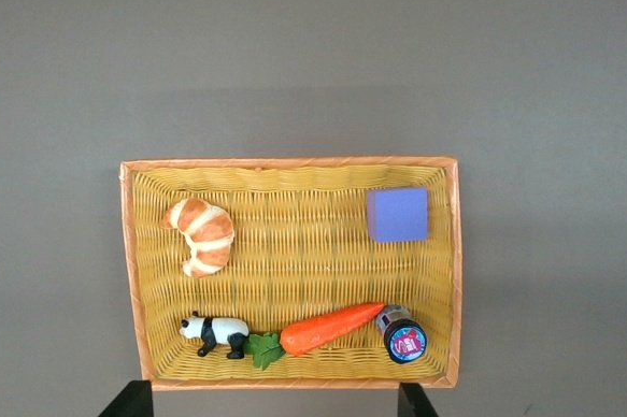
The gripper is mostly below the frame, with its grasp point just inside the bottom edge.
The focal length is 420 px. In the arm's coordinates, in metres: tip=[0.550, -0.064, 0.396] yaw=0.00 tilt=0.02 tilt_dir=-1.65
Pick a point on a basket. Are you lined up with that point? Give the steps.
Basket: at (305, 260)
Where the gripper would land: (294, 265)
Gap right in the picture: about 0.016 m
Gap up in the picture: about 0.007 m
Picture right, in the arm's axes = (cos(yaw), sin(yaw)) = (cos(0.00), sin(0.00)) = (1.000, 0.000)
Picture up, in the arm's axes = (-sin(yaw), cos(yaw)) = (0.000, 1.000)
Move = gap right * picture right + gap up * picture up = 0.016 * (1.000, 0.000) + 0.007 * (0.000, 1.000) = (0.016, 0.007) m
Goal = tip + move = (0.550, -0.064) + (0.016, 0.007) = (0.566, -0.057) m
Distance to move = sqrt(0.016^2 + 0.007^2) = 0.017 m
Lined up (within 0.02 m)? 0.017 < 0.02, so yes
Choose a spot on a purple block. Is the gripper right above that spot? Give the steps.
Purple block: at (397, 212)
Where the gripper would land: (294, 265)
Gap right in the picture: about 0.123 m
Gap up in the picture: about 0.070 m
Picture right, in the arm's axes = (cos(yaw), sin(yaw)) = (cos(0.00), sin(0.00)) = (1.000, 0.000)
Picture up, in the arm's axes = (-sin(yaw), cos(yaw)) = (0.000, 1.000)
Move = gap right * picture right + gap up * picture up = 0.123 * (1.000, 0.000) + 0.070 * (0.000, 1.000) = (0.123, 0.070) m
Goal = tip + move = (0.550, -0.064) + (0.123, 0.070) = (0.673, 0.006) m
Distance to move = sqrt(0.123^2 + 0.070^2) = 0.142 m
Lined up (within 0.02 m)? 0.142 >= 0.02, so no
